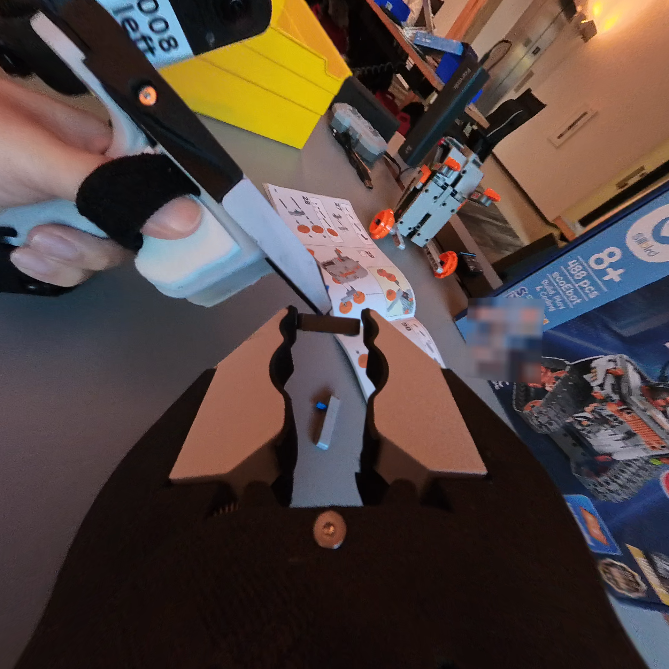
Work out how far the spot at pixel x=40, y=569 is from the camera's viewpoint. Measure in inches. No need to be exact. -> 4
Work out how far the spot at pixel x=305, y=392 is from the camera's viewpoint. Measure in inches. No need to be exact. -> 8
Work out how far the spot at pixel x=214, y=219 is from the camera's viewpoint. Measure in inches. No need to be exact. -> 5
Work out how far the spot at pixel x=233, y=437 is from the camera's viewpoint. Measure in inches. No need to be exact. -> 3
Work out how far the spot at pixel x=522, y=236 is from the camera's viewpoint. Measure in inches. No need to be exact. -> 162
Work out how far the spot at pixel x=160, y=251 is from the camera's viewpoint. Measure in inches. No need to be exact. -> 5
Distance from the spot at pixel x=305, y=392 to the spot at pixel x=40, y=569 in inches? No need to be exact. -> 6
